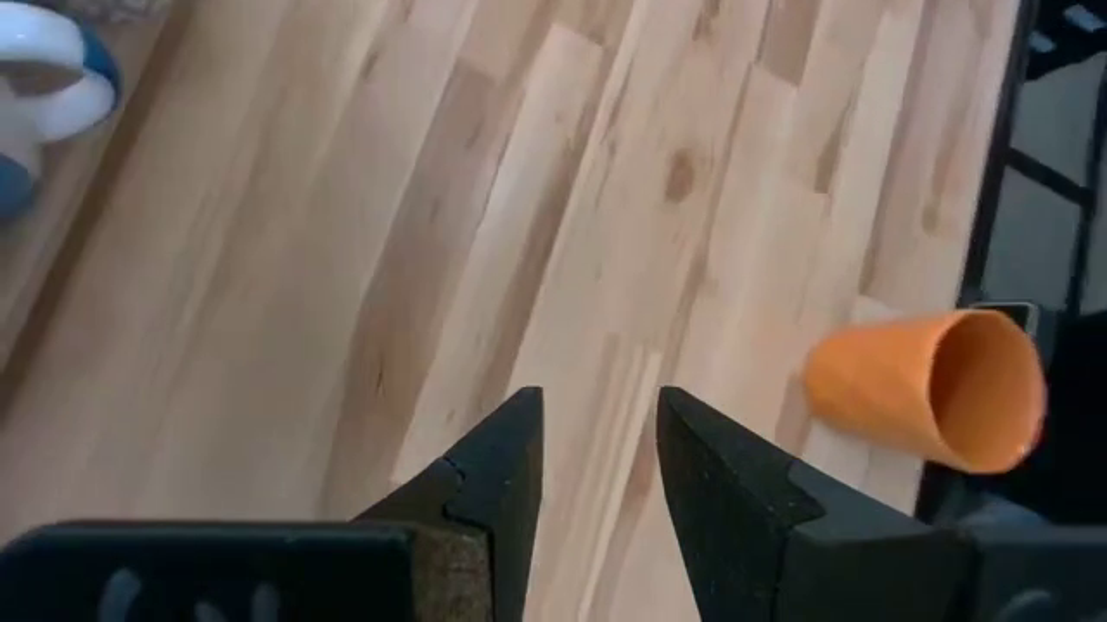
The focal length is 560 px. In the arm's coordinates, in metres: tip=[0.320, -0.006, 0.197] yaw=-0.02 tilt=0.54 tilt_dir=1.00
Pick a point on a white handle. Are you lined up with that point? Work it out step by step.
White handle: pixel (44, 37)
Going straight down, the gripper lands at: (463, 388)
Offset right in the picture ≈ -0.135 m
Offset up in the picture ≈ 0.101 m
Picture right, in the arm's axes = (cos(yaw), sin(yaw)) = (cos(-0.02), sin(-0.02)) = (1.000, -0.020)
Picture up, in the arm's axes = (-sin(yaw), cos(yaw)) = (0.020, 1.000)
Move = offset right · picture right + offset up · picture up = -0.135 · (1.000, -0.020) + 0.101 · (0.020, 1.000) = (-0.133, 0.104) m
Target = tip + move = (0.320, -0.006) + (-0.133, 0.104) = (0.187, 0.098) m
Length of the move = √((-0.133)² + 0.104²) = 0.169 m
Lined up (within 0.02 m)? 0.169 ≥ 0.02, so no
